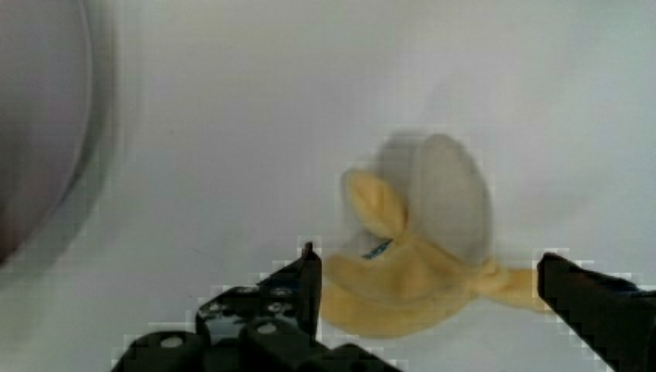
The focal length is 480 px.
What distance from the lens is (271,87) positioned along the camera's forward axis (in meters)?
0.221

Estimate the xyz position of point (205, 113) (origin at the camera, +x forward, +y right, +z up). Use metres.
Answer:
(0.220, -0.060, 0.031)

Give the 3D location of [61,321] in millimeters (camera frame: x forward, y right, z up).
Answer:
(218, -125, -64)

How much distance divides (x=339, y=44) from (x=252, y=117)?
0.052 meters

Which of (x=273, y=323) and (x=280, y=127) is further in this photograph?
(x=280, y=127)

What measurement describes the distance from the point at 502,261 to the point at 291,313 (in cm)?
13.2

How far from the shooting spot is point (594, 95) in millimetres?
216

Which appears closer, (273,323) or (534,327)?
(273,323)

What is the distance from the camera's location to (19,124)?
214 mm

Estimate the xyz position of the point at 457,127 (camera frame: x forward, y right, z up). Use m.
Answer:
(0.218, 0.056, 0.024)

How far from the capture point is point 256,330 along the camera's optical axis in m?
0.101

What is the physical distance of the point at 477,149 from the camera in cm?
21.7

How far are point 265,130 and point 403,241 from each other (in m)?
0.080

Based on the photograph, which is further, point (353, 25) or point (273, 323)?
point (353, 25)

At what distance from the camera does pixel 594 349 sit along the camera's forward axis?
5.43 inches

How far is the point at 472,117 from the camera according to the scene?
0.715 feet

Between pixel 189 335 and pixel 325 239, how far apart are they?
4.74 inches

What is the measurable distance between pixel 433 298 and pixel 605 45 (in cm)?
13.8

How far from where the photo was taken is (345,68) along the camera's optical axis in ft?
0.723

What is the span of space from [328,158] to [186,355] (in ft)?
0.446

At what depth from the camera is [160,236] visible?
21.7cm
